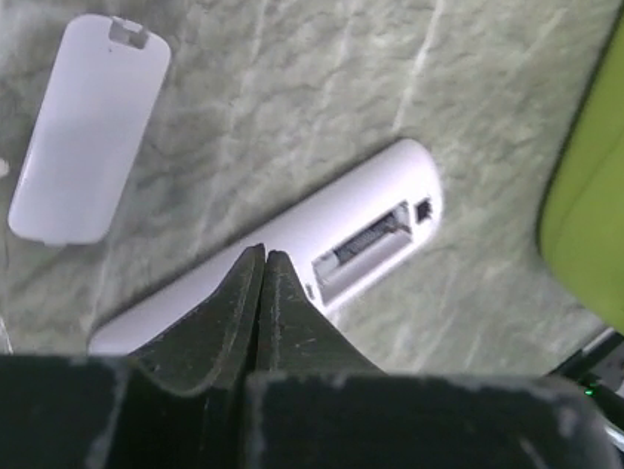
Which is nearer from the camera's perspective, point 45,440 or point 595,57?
point 45,440

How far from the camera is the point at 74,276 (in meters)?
0.165

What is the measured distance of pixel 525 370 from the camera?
407mm

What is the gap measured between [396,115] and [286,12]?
0.067 metres

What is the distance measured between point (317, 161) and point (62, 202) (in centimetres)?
8.9

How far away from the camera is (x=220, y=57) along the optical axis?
0.164m

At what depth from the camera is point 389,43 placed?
0.204m

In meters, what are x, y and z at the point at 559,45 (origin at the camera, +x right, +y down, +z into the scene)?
(0.118, -0.090, 0.273)

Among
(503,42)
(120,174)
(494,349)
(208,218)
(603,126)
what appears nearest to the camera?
(120,174)

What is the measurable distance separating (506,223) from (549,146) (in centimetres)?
4.6

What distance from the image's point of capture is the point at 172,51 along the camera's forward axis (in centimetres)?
15.5

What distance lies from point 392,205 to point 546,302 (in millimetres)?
215

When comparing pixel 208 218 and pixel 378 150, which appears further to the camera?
pixel 378 150

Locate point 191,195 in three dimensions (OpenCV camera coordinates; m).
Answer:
(-0.037, -0.012, 0.178)

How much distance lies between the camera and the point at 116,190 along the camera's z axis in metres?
0.159

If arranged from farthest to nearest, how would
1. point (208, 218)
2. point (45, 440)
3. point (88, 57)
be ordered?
point (208, 218), point (88, 57), point (45, 440)

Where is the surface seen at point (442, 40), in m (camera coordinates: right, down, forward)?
(0.050, -0.075, 0.221)

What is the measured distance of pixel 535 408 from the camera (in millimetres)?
34

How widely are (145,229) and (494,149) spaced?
174mm

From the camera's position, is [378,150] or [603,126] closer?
[378,150]

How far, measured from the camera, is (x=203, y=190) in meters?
0.180

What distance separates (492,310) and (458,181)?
106 millimetres

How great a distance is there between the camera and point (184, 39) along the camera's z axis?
15.5 cm
